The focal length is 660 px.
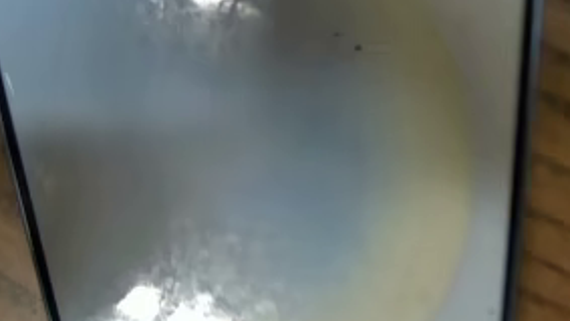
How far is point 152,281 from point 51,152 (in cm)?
2.5

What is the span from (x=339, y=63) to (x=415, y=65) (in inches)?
0.43

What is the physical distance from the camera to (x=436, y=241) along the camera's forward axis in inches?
3.95

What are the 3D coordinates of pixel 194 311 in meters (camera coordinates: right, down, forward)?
(-0.015, 0.024, 0.105)

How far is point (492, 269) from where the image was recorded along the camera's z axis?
0.10 metres

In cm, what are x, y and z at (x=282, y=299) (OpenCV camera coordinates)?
(0.0, 2.2, 10.4)

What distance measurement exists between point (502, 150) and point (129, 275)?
0.06 metres

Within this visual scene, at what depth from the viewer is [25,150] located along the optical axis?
9.7 centimetres

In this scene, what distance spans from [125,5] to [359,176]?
4.0 centimetres

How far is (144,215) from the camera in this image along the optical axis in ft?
0.33

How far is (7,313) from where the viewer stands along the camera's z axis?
116mm

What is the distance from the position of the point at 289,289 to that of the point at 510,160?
0.04 meters

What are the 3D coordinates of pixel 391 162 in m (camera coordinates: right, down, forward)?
(0.016, 0.000, 0.097)

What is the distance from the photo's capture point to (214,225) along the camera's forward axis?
0.327ft

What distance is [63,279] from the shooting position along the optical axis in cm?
10.4

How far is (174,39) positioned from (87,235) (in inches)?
1.32

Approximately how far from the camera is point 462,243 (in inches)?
3.96

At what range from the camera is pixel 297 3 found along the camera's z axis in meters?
0.09
